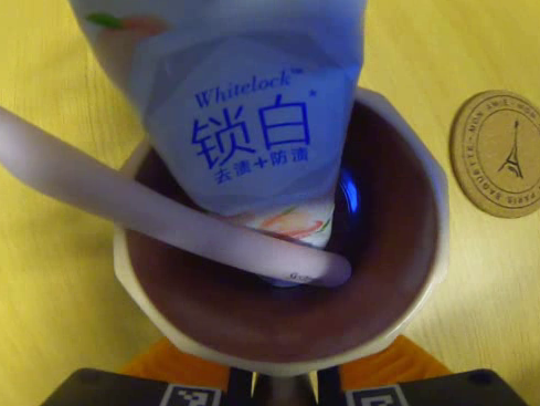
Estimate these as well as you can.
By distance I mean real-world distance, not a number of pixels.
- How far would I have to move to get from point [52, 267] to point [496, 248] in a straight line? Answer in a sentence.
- A straight line from point [52, 267] to point [496, 248] would be 0.275 m long.
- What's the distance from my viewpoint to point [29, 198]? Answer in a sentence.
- The image puts point [29, 198] at a depth of 0.192 m.
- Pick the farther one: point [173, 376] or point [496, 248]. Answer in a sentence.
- Checking point [173, 376] against point [496, 248], the farther from the camera turns out to be point [496, 248].
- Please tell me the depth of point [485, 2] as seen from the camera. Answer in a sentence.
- From where the picture was taken, point [485, 2] is about 0.185 m away.
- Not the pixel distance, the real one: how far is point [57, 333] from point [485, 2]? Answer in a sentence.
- The real-world distance between point [57, 333] and point [485, 2] is approximately 0.401 m.
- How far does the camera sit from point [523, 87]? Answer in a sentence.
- Along the camera's viewing axis, point [523, 87] is 0.185 m out.
